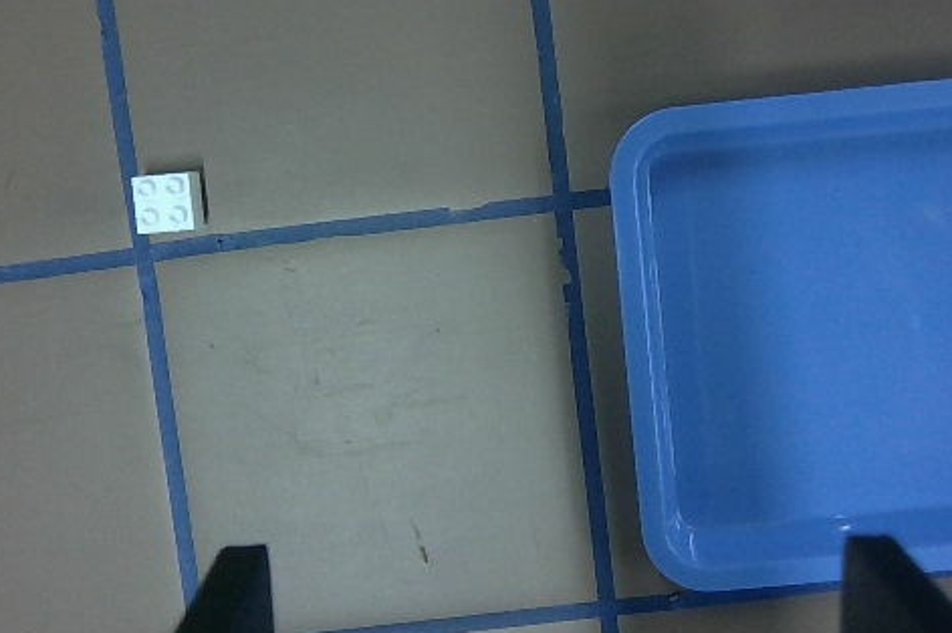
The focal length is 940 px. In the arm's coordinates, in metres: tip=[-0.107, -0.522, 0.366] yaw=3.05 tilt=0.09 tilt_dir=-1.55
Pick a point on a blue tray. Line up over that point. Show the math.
Blue tray: at (868, 277)
Going straight down, the gripper lands at: (511, 307)
Gap right in the picture ≈ 0.201 m
Gap up in the picture ≈ 0.014 m
Picture right, in the arm's axes = (cos(yaw), sin(yaw)) = (cos(3.05), sin(3.05)) = (-0.996, 0.091)
Picture up, in the arm's axes = (-sin(yaw), cos(yaw)) = (-0.091, -0.996)
Move = gap right · picture right + gap up · picture up = 0.201 · (-0.996, 0.091) + 0.014 · (-0.091, -0.996) = (-0.201, 0.004) m
Goal = tip + move = (-0.107, -0.522) + (-0.201, 0.004) = (-0.308, -0.518) m
Distance to move = √((-0.201)² + 0.004²) = 0.201 m
Lined up before moving (within 0.02 m)? 0.201 ≥ 0.02, so no
